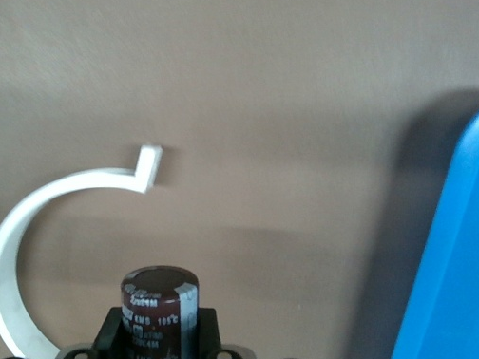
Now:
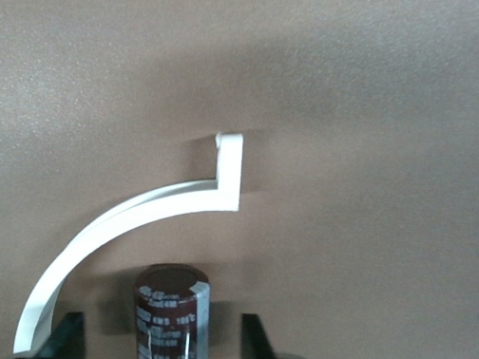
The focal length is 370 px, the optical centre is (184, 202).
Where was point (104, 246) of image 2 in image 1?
[60, 196]
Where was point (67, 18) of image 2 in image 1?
[71, 53]
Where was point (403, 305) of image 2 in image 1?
[246, 283]
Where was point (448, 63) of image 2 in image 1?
[292, 134]
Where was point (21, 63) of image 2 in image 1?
[38, 72]
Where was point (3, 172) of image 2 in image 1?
[11, 135]
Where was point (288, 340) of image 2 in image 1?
hidden
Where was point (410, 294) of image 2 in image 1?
[251, 277]
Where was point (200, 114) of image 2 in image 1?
[137, 129]
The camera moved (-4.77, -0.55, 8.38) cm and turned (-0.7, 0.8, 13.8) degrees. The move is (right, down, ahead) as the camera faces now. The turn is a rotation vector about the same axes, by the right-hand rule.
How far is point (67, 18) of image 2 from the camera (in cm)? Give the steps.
Same point in image 1: (71, 53)
Lens distortion: small
Without the rotation = (71, 53) rotated by (0.7, -0.8, -13.8) degrees = (32, 79)
Disparity in y = 79 - 18 = 61 px
Pixels from centre = 79 - 202 = -123 px
Depth = (focal length · move down - pixels from centre · move ahead) / disparity = (370 · (-0.55) - (-123) · 8.38) / 61 = (-203.5 - (-1030.74)) / 61 = 827.24 / 61 = 13.6 cm
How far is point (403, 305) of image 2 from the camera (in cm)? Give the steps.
Same point in image 1: (246, 283)
Lens distortion: small
Without the rotation = (246, 283) rotated by (0.7, -0.8, -13.8) degrees = (257, 262)
Disparity in x = 257 - 403 = -146 px
Pixels from centre = 257 - 184 = 73 px
Depth = (focal length · move right - pixels from centre · move ahead) / disparity = (370 · (-4.77) - 73 · 8.38) / (-146) = (-1764.9 - 611.74) / (-146) = -2376.64 / (-146) = 16.3 cm
